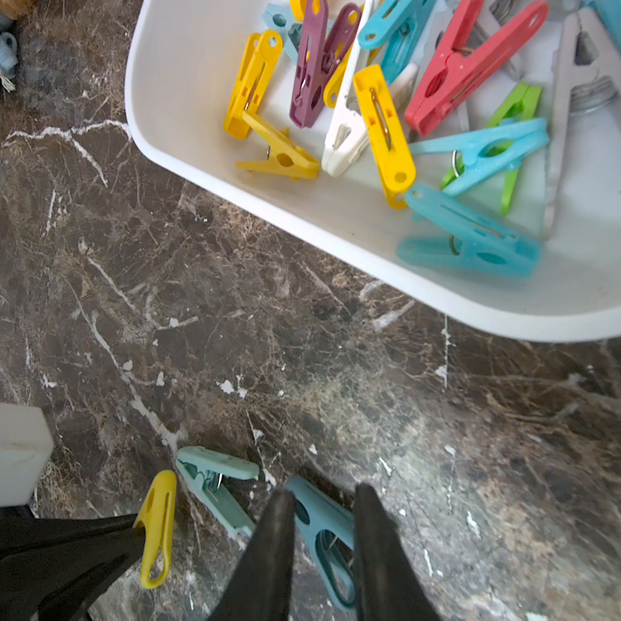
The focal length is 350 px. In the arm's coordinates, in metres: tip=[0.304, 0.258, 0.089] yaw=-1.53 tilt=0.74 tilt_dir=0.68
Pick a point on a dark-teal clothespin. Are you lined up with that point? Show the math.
Dark-teal clothespin: pixel (325, 522)
Spot straight below the gripper: (403, 442)
Error right in the picture ≈ -0.033 m
Error up in the picture ≈ -0.035 m
Picture right, in the arm's axes = (cos(yaw), sin(yaw)) = (cos(-1.53), sin(-1.53)) = (0.041, -0.999)
Picture up, in the arm's axes = (-sin(yaw), cos(yaw)) = (0.999, 0.041)
Move = error right · picture right + error up · picture up = -0.033 · (0.041, -0.999) + (-0.035) · (0.999, 0.041) = (-0.036, 0.032) m
Target = tip + move = (0.304, 0.258) + (-0.036, 0.032) = (0.268, 0.290) m
Length of the move = √((-0.036)² + 0.032²) = 0.048 m
Lined up (within 0.02 m)? 0.048 ≥ 0.02, so no
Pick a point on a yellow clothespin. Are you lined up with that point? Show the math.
Yellow clothespin: pixel (156, 516)
Spot straight below the gripper: (403, 442)
Error right in the picture ≈ -0.143 m
Error up in the picture ≈ -0.052 m
Picture right, in the arm's axes = (cos(yaw), sin(yaw)) = (cos(-1.53), sin(-1.53)) = (0.041, -0.999)
Picture up, in the arm's axes = (-sin(yaw), cos(yaw)) = (0.999, 0.041)
Move = error right · picture right + error up · picture up = -0.143 · (0.041, -0.999) + (-0.052) · (0.999, 0.041) = (-0.058, 0.141) m
Target = tip + move = (0.304, 0.258) + (-0.058, 0.141) = (0.246, 0.399) m
Length of the move = √((-0.058)² + 0.141²) = 0.152 m
Lined up (within 0.02 m)? 0.152 ≥ 0.02, so no
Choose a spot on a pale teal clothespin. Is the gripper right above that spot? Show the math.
Pale teal clothespin: pixel (204, 467)
Spot straight below the gripper: (403, 442)
Error right in the picture ≈ -0.113 m
Error up in the picture ≈ -0.023 m
Picture right, in the arm's axes = (cos(yaw), sin(yaw)) = (cos(-1.53), sin(-1.53)) = (0.041, -0.999)
Picture up, in the arm's axes = (-sin(yaw), cos(yaw)) = (0.999, 0.041)
Move = error right · picture right + error up · picture up = -0.113 · (0.041, -0.999) + (-0.023) · (0.999, 0.041) = (-0.028, 0.112) m
Target = tip + move = (0.304, 0.258) + (-0.028, 0.112) = (0.276, 0.370) m
Length of the move = √((-0.028)² + 0.112²) = 0.115 m
Lined up (within 0.02 m)? 0.115 ≥ 0.02, so no
